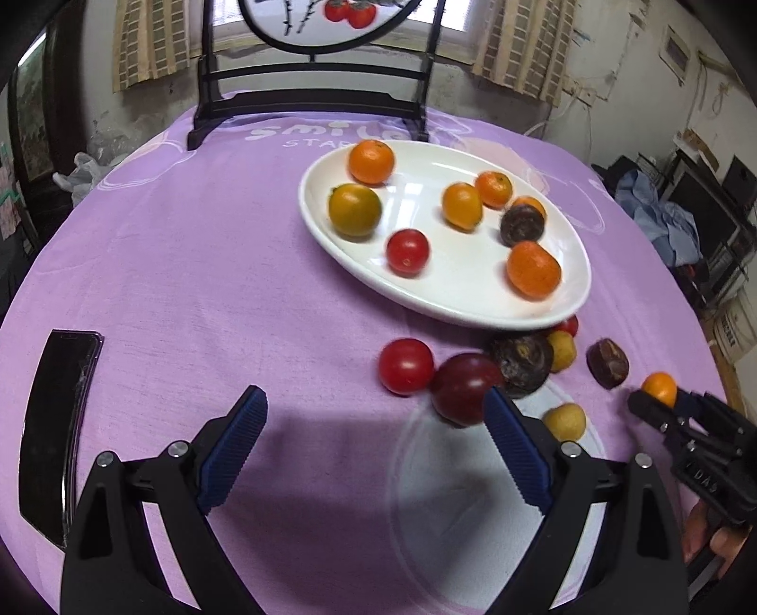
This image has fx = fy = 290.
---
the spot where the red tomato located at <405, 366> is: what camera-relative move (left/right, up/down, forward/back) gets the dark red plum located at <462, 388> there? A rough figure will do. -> Left 25 mm, then up 9 mm, then forward 11 mm
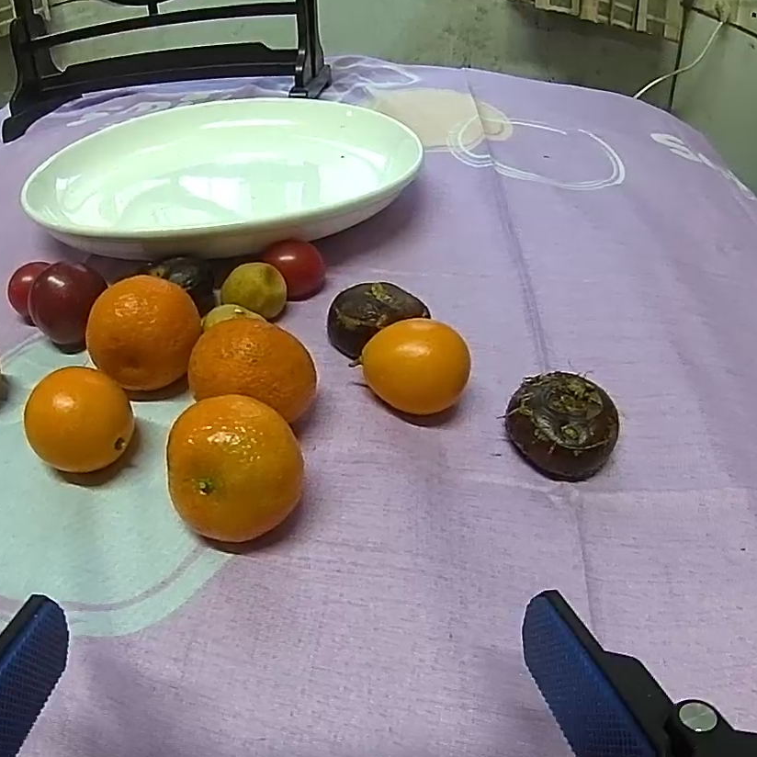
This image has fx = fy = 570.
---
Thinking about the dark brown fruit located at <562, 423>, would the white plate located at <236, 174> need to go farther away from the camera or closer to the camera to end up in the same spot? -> Closer
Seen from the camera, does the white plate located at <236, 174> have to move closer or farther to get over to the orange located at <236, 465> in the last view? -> Closer
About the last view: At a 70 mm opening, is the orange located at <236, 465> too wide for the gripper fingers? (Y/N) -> N
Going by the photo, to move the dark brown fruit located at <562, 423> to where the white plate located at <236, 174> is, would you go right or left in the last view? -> Left
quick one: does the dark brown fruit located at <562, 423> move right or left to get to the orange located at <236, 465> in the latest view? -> Left
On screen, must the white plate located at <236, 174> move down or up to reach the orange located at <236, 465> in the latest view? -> Down
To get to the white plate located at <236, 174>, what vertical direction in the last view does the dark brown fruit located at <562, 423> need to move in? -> Up
